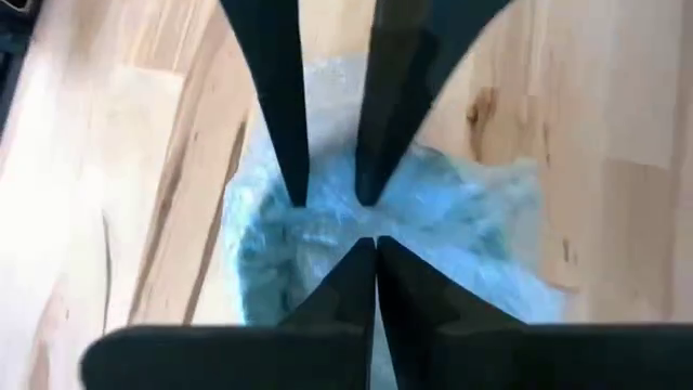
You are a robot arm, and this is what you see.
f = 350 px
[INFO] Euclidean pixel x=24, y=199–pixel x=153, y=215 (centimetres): 7.8
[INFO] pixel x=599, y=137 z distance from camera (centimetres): 21.4
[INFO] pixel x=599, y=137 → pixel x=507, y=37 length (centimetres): 8.4
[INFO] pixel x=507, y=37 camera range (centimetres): 22.2
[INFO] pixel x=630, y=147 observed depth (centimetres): 21.3
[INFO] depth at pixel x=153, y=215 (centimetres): 21.0
